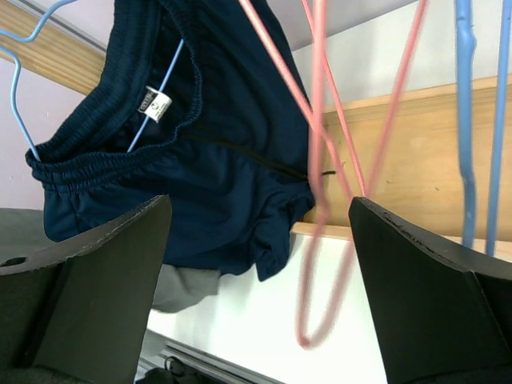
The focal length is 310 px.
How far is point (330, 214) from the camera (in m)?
0.581
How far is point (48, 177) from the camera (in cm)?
28.3
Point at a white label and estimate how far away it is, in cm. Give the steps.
Position in the image: (155, 103)
Edge pixels: (146, 115), (160, 92)
Size in the image = √((160 − 146)² + (115 − 92)²) = 27 px
Real size ≈ 2.9 cm
Distance = focal length × real size ÷ size in the image = 310 × 2.9 ÷ 27 = 33.3 cm
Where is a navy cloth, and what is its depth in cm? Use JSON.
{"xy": [226, 150], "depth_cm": 40.4}
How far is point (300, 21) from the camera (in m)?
0.623
